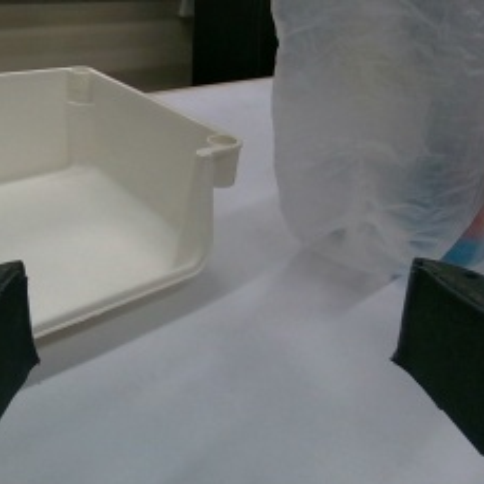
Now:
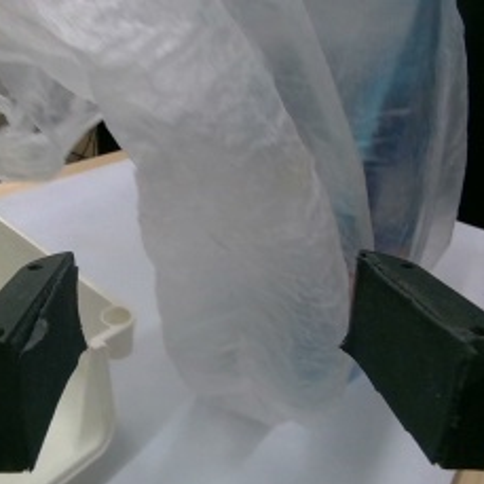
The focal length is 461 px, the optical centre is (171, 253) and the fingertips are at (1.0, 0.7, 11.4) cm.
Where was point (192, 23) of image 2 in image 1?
out of view
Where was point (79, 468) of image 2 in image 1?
[171, 281]
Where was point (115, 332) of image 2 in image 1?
[221, 149]
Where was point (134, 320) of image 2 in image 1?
[240, 145]
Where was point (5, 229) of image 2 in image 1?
[117, 92]
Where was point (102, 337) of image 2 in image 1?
[209, 149]
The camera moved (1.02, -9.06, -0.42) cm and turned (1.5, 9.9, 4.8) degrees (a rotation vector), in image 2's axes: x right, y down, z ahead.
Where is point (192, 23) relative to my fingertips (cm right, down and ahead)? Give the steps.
In image 1: out of view, so can't triangulate
Depth by eye ≈ 13.3 cm
Right of the camera = (x - centre x) * depth / focal length = (192 - 171) * 13.3 / 461 = 0.6 cm
Down from the camera = (y - centre y) * depth / focal length = (23 - 253) * 13.3 / 461 = -6.6 cm
From the fingertips = (right, down, depth) - fingertips = (0.6, -6.6, 13.3) - (1.0, 0.7, 11.4) = (-0.4, -7.3, 1.9) cm
Is that point where the fingertips would close? no
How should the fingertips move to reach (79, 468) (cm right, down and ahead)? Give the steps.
In image 1: (171, 281)
Lens distortion: small
Corrected for the turn = (171, 281) rotated by (-1.5, -9.9, -4.8) degrees = (93, 297)
Parallax in y = 297 - 468 = -171 px
Pixels from centre = 297 - 253 = 44 px
Depth = (focal length * move down - pixels from centre * move ahead) / parallax = (461 * (-9.06) - 44 * (-0.42)) / (-171) = (-4176.66 - (-18.48)) / (-171) = -4158.18 / (-171) = 24.3 cm
Right of the camera = (x - centre x) * depth / focal length = (79 - 171) * 24.3 / 461 = -4.8 cm
Down from the camera = (y - centre y) * depth / focal length = (468 - 253) * 24.3 / 461 = 11.3 cm
From the fingertips = (right, down, depth) - fingertips = (-4.8, 11.3, 24.3) - (1.0, 0.7, 11.4) = (-5.8, 10.6, 12.9) cm
Is that point where the fingertips would close? no
